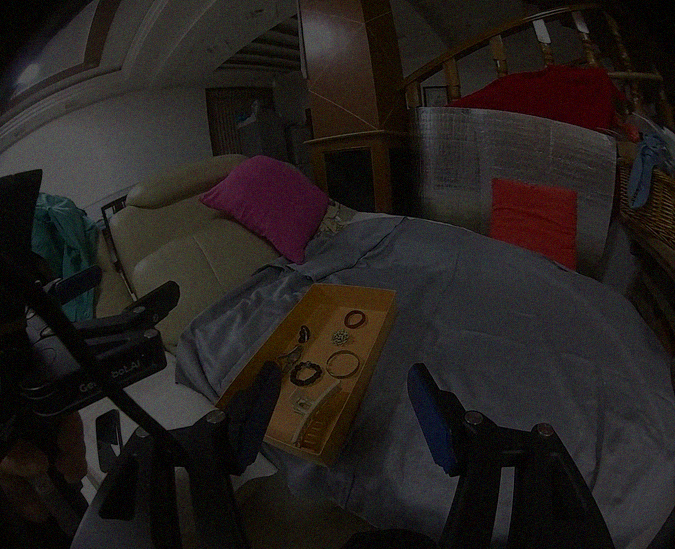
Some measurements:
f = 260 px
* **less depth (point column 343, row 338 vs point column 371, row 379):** point column 371, row 379
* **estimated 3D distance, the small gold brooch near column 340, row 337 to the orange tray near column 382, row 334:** 10.0 cm
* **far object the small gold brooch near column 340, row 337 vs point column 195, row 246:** point column 195, row 246
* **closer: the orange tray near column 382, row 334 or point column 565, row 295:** the orange tray near column 382, row 334
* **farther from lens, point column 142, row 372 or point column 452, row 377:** point column 452, row 377
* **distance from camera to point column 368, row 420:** 37.2 cm
